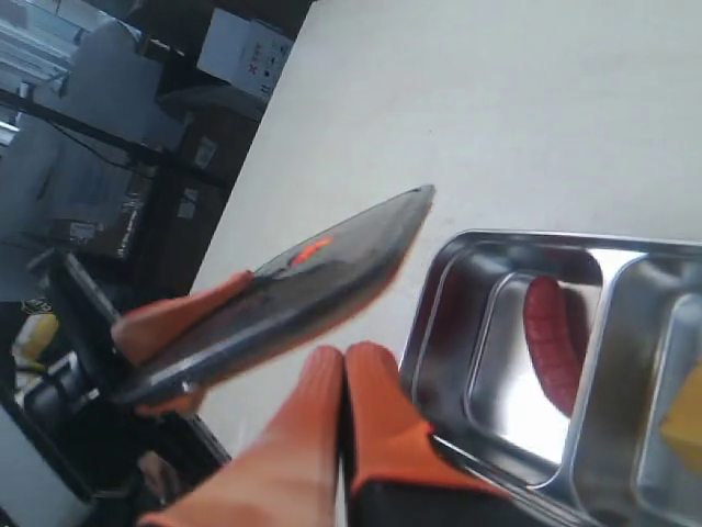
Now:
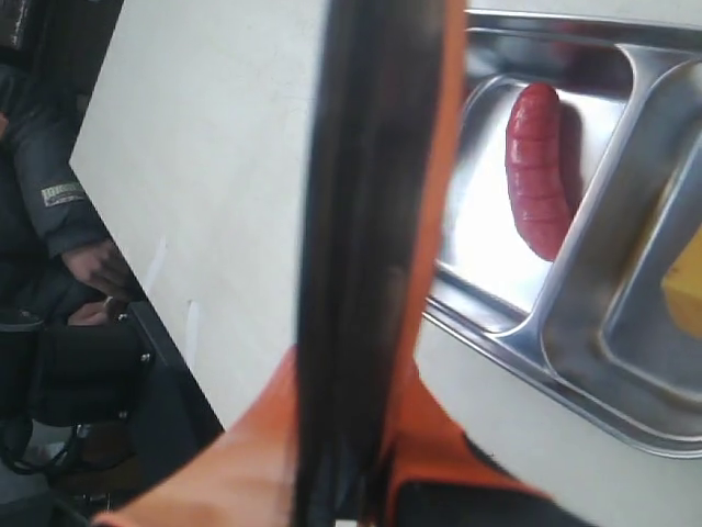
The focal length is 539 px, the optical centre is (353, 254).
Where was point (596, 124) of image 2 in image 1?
[593, 305]
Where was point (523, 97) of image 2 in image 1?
[532, 287]
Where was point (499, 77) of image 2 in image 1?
[513, 273]
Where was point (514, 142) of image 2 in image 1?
[530, 322]
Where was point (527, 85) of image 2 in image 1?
[533, 278]
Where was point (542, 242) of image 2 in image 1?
[565, 402]
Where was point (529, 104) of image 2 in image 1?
[536, 292]
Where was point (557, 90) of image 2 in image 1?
[558, 281]
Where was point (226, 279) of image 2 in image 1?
hidden
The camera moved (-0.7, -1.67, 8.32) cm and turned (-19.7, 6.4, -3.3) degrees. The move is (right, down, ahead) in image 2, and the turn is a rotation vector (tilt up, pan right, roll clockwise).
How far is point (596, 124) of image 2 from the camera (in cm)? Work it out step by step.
Same point in image 1: (593, 305)
Lens distortion: small
Without the rotation = (593, 305) rotated by (19.7, -6.4, 3.3) degrees = (530, 130)
Shift in x = 530 - 596 = -66 px
Pixels from centre = 530 - 353 = 177 px
Depth = (focal length × move right - pixels from centre × move ahead) / shift = (539 × (-0.7) - 177 × 8.32) / (-66) = (-377.3 - 1472.64) / (-66) = -1849.94 / (-66) = 28.0 cm
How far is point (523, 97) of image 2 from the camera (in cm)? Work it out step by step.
Same point in image 1: (532, 287)
Lens distortion: small
Without the rotation = (532, 287) rotated by (19.7, -6.4, 3.3) degrees = (475, 108)
Shift in x = 475 - 523 = -48 px
Pixels from centre = 475 - 353 = 122 px
Depth = (focal length × move right - pixels from centre × move ahead) / shift = (539 × (-0.7) - 122 × 8.32) / (-48) = (-377.3 - 1015.04) / (-48) = -1392.34 / (-48) = 29.0 cm
